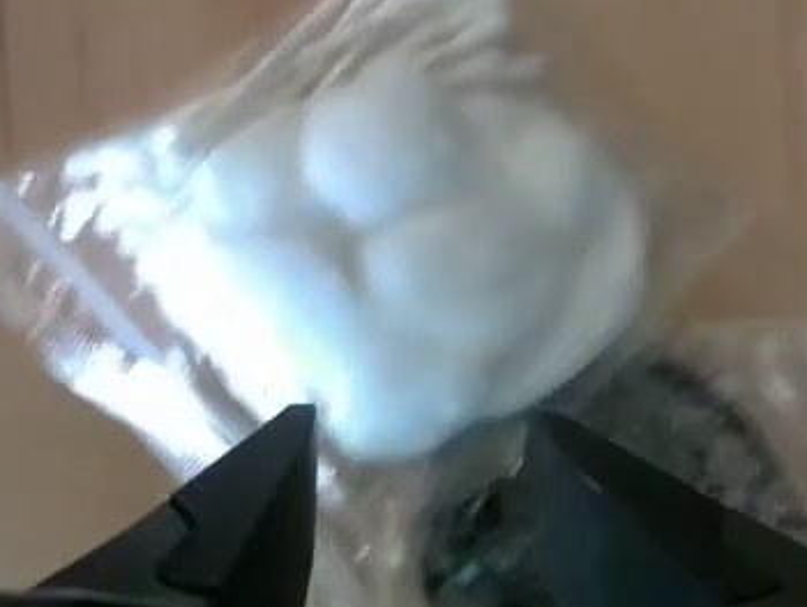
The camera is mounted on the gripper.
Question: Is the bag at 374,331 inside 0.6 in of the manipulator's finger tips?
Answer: no

